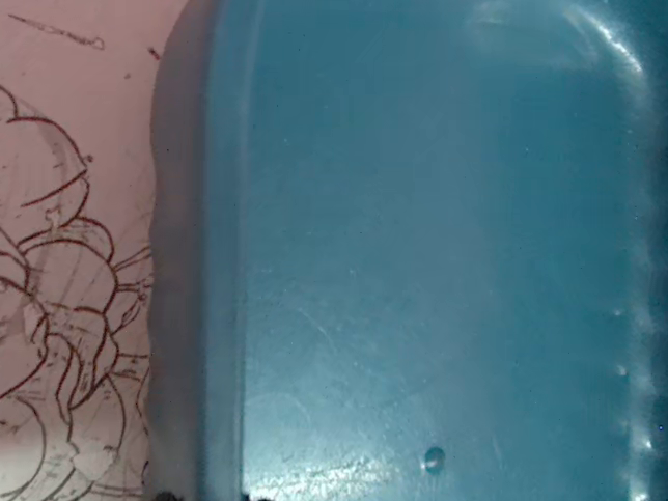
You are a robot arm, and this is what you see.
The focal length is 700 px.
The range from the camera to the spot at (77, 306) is 0.138 meters.
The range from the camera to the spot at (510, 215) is 0.182 meters.
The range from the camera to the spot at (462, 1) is 0.170 meters.
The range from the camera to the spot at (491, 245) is 0.181 meters.
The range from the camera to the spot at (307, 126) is 0.154 meters.
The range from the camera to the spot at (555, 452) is 0.197 meters.
